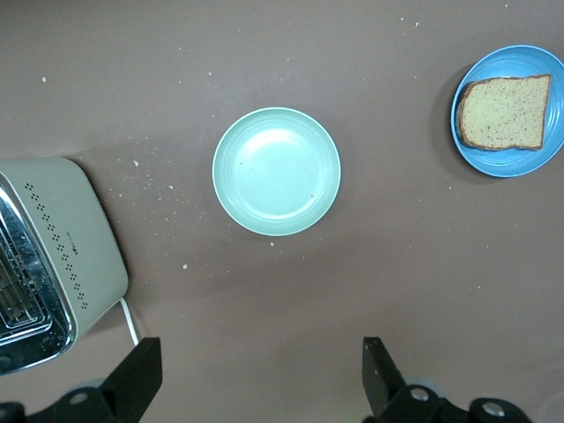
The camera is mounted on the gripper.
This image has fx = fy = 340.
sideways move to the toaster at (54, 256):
Left: 26.0 centimeters
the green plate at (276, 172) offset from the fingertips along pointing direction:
39.1 centimeters
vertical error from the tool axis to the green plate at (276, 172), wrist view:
Up: 9.7 centimeters
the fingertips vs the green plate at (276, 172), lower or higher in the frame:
Lower
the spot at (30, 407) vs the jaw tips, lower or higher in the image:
Lower
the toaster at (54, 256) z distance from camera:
39.6 centimeters
